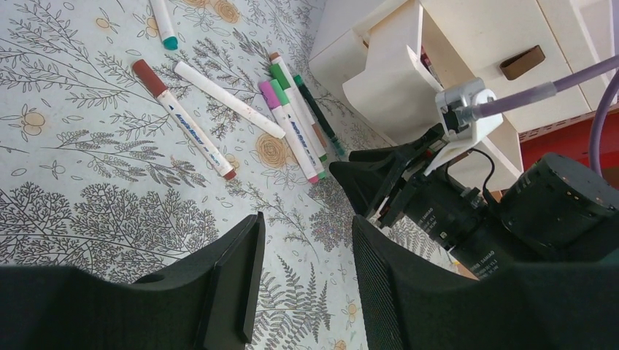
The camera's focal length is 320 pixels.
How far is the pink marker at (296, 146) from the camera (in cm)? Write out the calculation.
Physical span ≈ 12.3 cm
Edges: (263, 82), (315, 182)
Span in pixels = sqrt((315 - 263)^2 + (182 - 82)^2) = 113 px
Distance from the camera = focal length * physical span / span in pixels = 320 * 12.3 / 113 = 34.8 cm
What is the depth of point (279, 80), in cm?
35.4
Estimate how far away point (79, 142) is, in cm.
22.1
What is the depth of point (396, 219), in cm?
30.9
